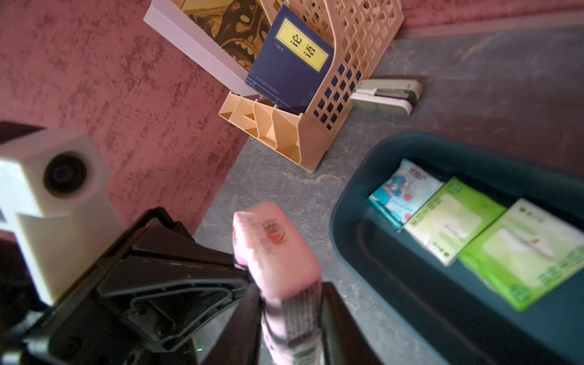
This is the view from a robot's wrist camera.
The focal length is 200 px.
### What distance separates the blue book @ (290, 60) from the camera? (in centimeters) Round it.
36 cm

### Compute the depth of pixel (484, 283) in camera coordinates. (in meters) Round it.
0.20 m

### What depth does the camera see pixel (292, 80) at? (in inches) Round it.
15 in

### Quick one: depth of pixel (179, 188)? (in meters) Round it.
0.61 m

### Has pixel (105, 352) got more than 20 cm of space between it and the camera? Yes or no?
no

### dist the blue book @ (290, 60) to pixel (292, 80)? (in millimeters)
30 mm

